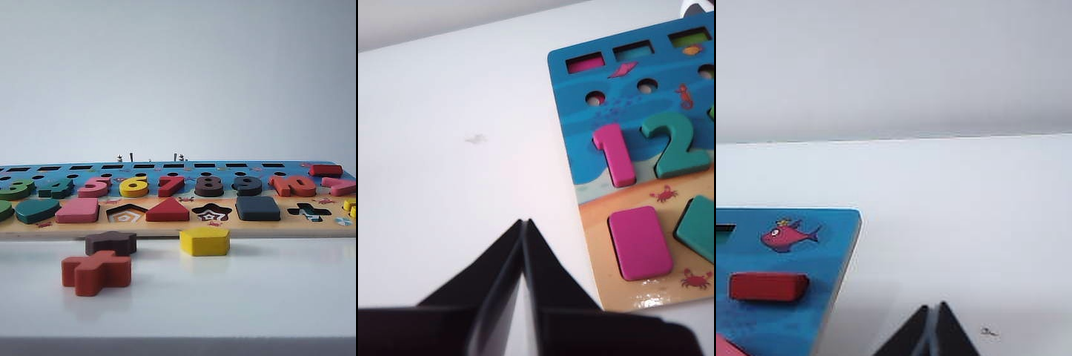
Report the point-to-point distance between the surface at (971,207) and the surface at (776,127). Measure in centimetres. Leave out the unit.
28.8
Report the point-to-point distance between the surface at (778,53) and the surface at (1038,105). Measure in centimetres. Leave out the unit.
25.5
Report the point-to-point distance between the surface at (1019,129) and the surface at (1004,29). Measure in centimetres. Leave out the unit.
9.6
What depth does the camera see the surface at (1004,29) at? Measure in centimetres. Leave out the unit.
51.9
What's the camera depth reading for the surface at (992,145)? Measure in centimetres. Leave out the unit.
51.8
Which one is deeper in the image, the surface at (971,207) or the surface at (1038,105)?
surface at (1038,105)
